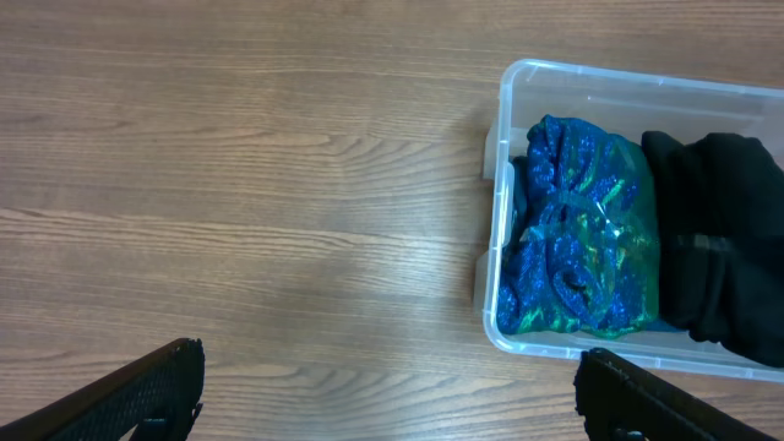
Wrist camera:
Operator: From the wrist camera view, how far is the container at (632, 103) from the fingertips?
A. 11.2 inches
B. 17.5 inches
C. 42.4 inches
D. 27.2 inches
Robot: B.
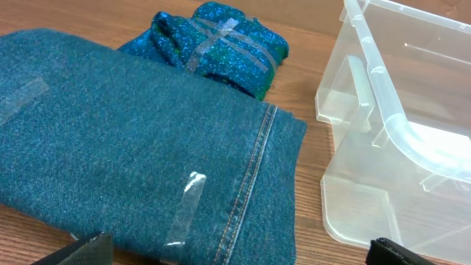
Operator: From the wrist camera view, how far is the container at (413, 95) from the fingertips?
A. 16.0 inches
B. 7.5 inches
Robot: A.
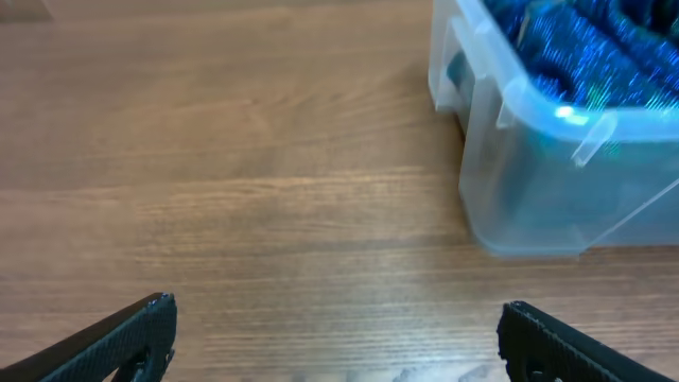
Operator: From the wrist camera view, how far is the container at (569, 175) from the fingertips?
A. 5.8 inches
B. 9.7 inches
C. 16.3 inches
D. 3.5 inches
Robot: A.
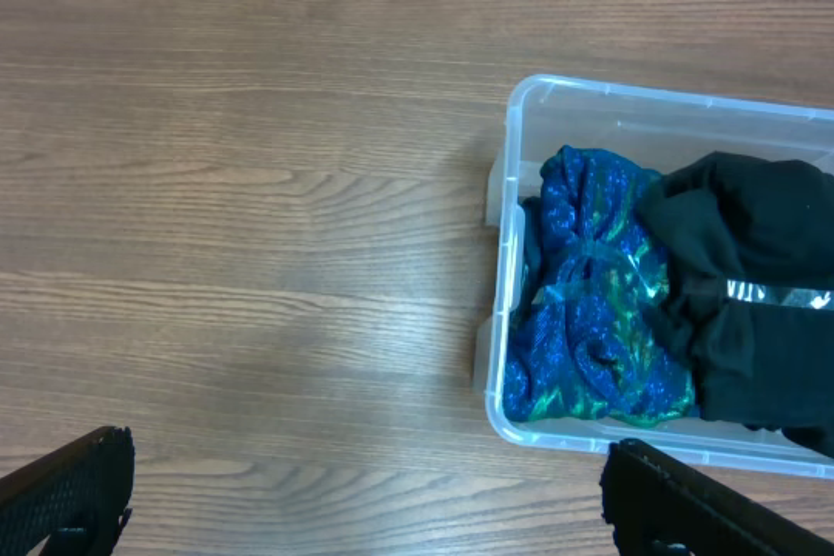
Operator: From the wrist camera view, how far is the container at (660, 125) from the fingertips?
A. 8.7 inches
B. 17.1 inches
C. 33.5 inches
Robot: B.
